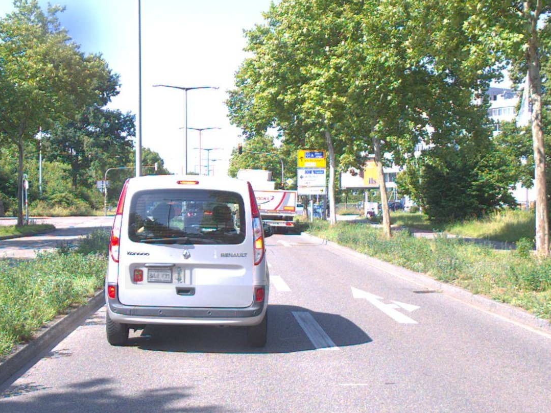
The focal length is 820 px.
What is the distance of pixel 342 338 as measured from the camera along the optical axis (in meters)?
9.55

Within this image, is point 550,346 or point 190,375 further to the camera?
point 550,346

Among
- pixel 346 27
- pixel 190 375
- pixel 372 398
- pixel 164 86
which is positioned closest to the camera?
pixel 372 398

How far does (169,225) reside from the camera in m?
10.00

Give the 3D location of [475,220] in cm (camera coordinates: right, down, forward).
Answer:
(1056, 69, 4442)

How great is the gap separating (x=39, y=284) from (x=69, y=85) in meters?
38.9

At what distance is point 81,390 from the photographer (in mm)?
7421

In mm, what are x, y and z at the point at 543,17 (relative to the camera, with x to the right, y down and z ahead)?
(5062, -3422, 16056)

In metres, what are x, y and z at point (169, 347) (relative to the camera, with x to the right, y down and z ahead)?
(-1.10, 1.41, 8.56)

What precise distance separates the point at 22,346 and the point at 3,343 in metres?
0.39

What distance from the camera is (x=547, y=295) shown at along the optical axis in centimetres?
1229

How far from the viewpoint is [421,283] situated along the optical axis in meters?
16.9

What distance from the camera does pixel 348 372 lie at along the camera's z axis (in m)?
7.57

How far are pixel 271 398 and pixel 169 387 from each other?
887mm

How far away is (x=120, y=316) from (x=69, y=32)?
4397cm

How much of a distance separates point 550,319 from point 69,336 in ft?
19.9

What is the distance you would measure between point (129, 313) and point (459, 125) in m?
22.7

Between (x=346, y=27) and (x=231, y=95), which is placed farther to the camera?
(x=231, y=95)

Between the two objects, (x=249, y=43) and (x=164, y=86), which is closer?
(x=249, y=43)

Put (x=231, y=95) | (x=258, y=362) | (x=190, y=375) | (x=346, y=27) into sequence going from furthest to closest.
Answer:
(x=231, y=95) → (x=346, y=27) → (x=258, y=362) → (x=190, y=375)

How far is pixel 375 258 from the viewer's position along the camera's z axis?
22715 millimetres

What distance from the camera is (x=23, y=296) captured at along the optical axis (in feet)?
31.1

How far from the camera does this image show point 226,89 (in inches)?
2310
